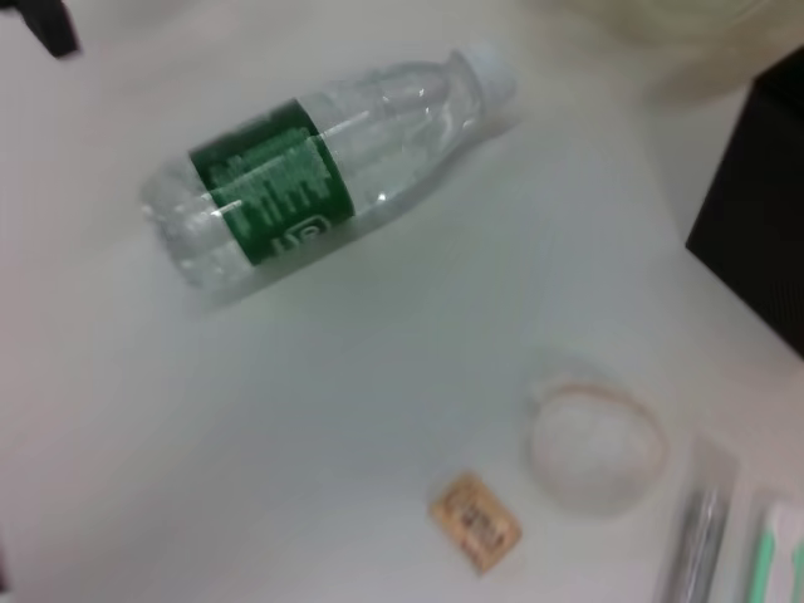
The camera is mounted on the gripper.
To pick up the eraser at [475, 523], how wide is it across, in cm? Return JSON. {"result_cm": 2.4}
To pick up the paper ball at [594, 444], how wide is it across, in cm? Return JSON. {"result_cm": 5.4}
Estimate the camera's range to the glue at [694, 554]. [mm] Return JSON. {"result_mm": 292}
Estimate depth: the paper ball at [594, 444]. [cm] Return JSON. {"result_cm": 31.3}
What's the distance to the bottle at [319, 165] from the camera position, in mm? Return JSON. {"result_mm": 336}
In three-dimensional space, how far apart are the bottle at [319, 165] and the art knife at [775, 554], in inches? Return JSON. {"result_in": 9.5}
